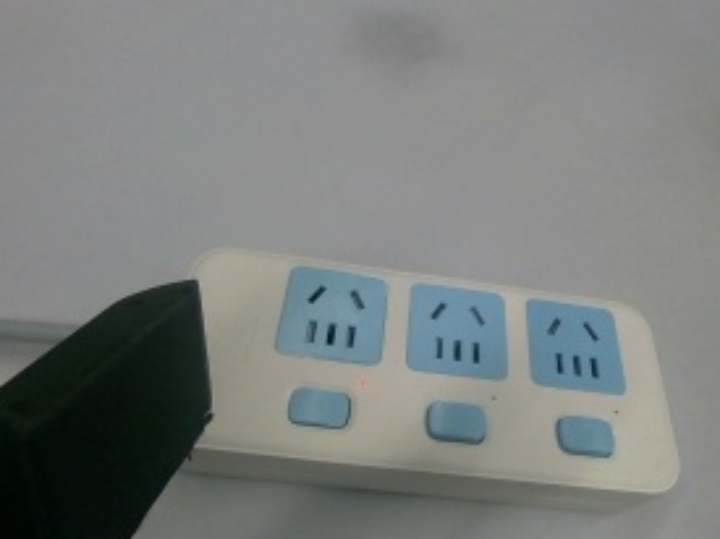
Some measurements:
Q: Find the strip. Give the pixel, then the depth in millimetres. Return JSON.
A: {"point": [441, 370], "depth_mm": 184}
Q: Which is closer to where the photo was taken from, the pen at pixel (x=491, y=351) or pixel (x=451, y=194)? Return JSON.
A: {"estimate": null}
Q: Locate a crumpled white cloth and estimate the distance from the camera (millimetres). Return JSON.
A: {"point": null, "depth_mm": null}
